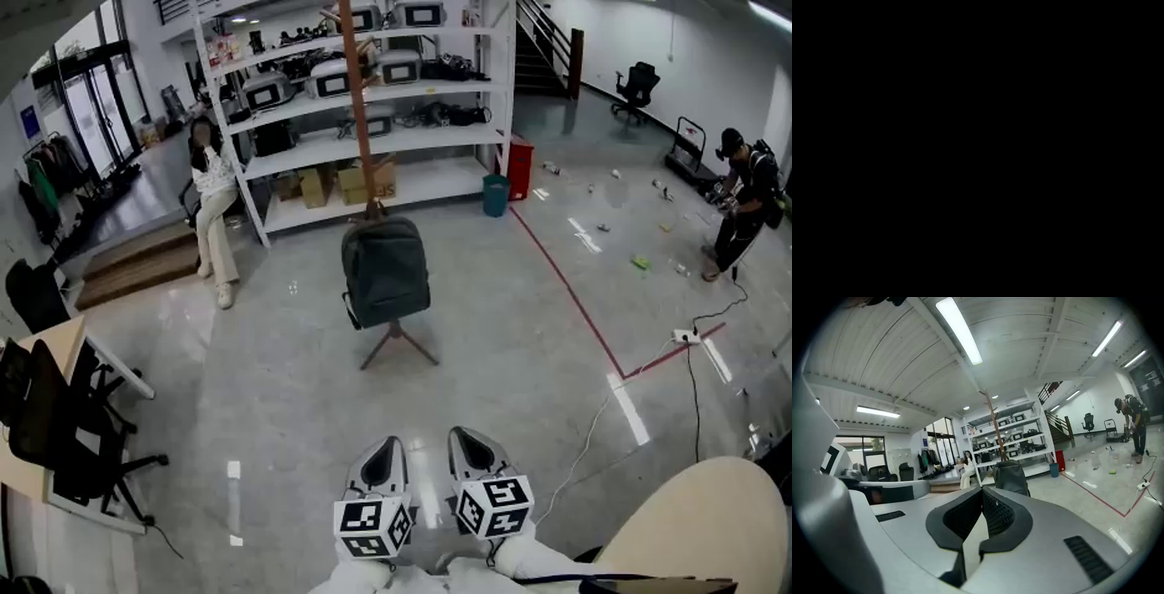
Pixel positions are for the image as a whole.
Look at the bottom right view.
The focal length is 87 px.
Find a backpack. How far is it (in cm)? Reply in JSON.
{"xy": [1010, 477], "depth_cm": 74.1}
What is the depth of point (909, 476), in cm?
144.0
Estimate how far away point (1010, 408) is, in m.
1.971
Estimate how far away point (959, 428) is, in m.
7.555
